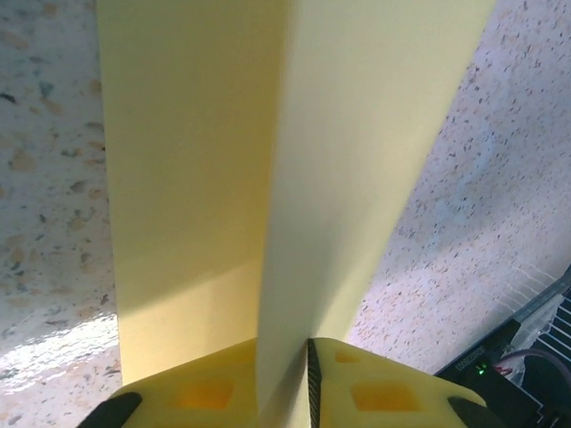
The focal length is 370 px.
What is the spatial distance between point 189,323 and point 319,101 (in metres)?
0.07

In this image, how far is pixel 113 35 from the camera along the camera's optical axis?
64mm

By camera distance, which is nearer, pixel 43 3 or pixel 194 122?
pixel 43 3

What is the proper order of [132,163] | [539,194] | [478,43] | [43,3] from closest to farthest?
[43,3]
[132,163]
[478,43]
[539,194]

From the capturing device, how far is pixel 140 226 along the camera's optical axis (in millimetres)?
85

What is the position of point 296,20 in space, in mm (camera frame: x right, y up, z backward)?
(2, 42, -81)

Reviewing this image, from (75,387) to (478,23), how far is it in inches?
6.32

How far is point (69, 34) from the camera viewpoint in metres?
0.06

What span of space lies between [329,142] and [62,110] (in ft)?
0.21

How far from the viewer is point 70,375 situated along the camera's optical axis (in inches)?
3.71

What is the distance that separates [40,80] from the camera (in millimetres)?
61

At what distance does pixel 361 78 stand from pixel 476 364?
35.6 cm

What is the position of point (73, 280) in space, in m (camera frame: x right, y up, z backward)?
(-0.047, -0.015, -0.082)

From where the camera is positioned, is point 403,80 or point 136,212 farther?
point 403,80

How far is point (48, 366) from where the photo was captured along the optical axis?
3.50 inches

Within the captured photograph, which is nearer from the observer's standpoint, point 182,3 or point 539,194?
point 182,3

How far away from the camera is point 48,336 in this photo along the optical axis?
0.279ft

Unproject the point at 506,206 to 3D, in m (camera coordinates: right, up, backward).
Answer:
(0.132, 0.005, -0.220)

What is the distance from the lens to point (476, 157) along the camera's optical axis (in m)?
0.17

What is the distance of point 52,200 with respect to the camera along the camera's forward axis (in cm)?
7.1

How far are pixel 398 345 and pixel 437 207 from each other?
4.12 inches

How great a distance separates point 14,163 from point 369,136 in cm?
8.8

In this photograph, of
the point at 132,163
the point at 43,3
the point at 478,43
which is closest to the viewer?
the point at 43,3
